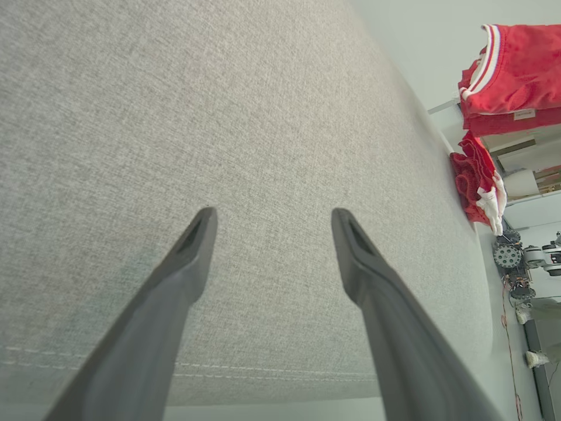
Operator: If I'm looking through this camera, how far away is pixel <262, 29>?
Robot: 18.8 centimetres
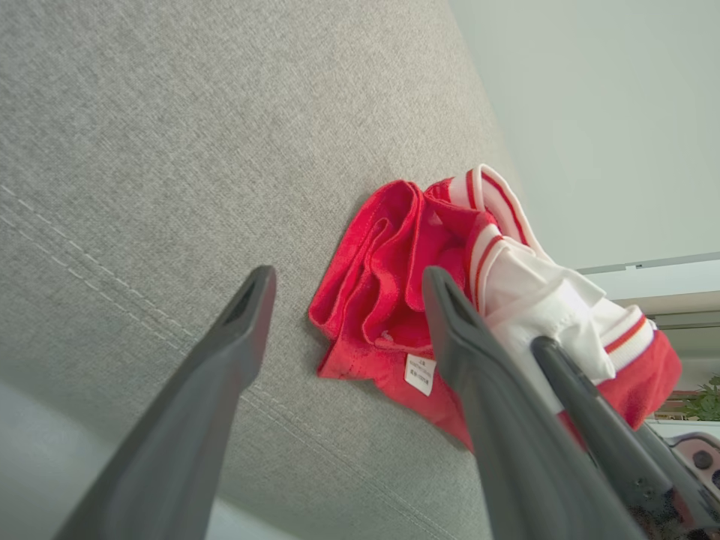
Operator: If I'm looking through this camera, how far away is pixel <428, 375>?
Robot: 22.4 centimetres
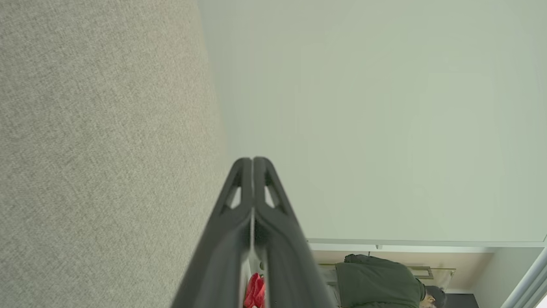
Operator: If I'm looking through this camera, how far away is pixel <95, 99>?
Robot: 16.7 centimetres
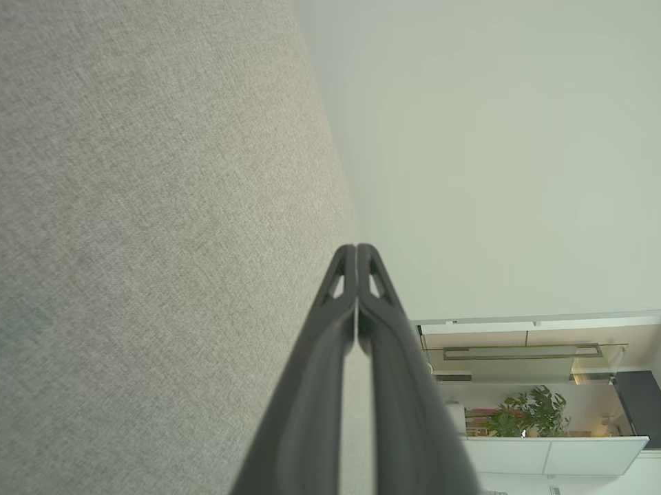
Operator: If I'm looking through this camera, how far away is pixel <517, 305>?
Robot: 86.1 centimetres
